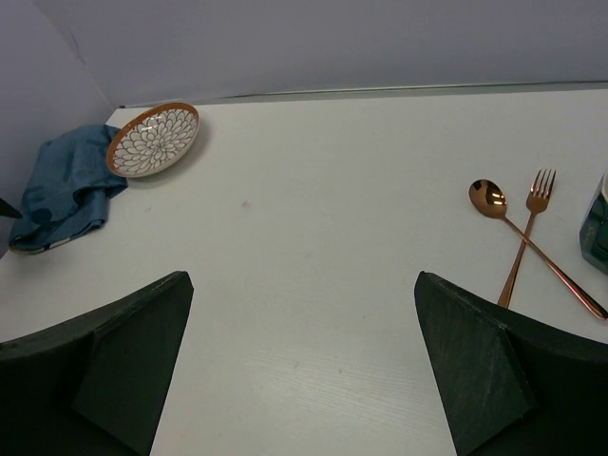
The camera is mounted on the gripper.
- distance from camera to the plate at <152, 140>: 78.1cm
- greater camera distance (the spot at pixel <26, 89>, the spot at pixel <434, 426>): the spot at pixel <26, 89>
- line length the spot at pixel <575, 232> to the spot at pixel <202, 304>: 47.5cm
